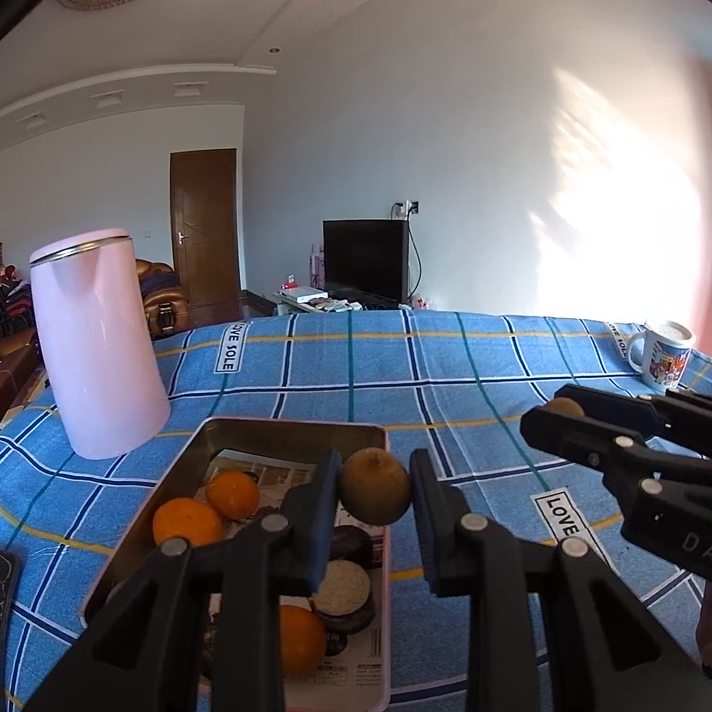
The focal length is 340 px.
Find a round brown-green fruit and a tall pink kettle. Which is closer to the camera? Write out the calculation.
Round brown-green fruit: at (373, 483), depth ≈ 10.3 cm
Tall pink kettle: at (96, 344), depth ≈ 22.5 cm
Comparison: 10.3 < 22.5
Closer: round brown-green fruit
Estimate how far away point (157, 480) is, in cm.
23.6
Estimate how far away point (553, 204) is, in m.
1.051
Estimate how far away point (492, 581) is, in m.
0.057
